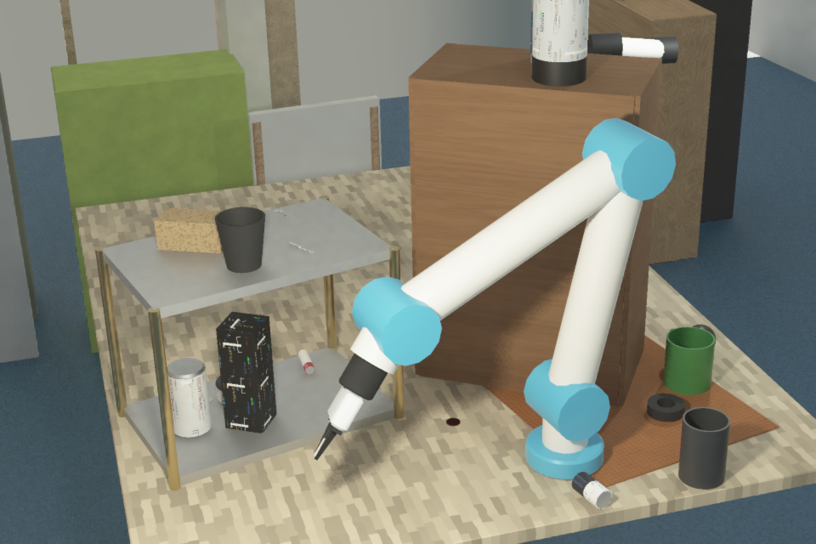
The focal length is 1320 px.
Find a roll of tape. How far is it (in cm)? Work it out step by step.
Pixel: (660, 410)
Opposite edges: (647, 408), (684, 408)
Size in pixels = 684 − 647 = 37 px
True size ≈ 6.4 cm
Depth = focal length × true size / size in pixels = 1320 × 6.4 / 37 = 228.3 cm
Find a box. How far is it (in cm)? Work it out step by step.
Pixel: (246, 371)
Opposite edges: (241, 313), (250, 431)
Size in pixels = √((250 − 241)² + (431 − 313)²) = 118 px
True size ≈ 20.3 cm
Depth = focal length × true size / size in pixels = 1320 × 20.3 / 118 = 227.1 cm
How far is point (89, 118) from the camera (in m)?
4.108
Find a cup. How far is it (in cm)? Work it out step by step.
Pixel: (241, 238)
Opposite edges: (240, 207), (240, 272)
Size in pixels = 272 − 207 = 65 px
True size ≈ 10.8 cm
Depth = focal length × true size / size in pixels = 1320 × 10.8 / 65 = 219.3 cm
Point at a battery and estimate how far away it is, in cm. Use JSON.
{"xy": [306, 362], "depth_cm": 239.8}
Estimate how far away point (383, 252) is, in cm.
214.6
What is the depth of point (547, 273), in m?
2.235
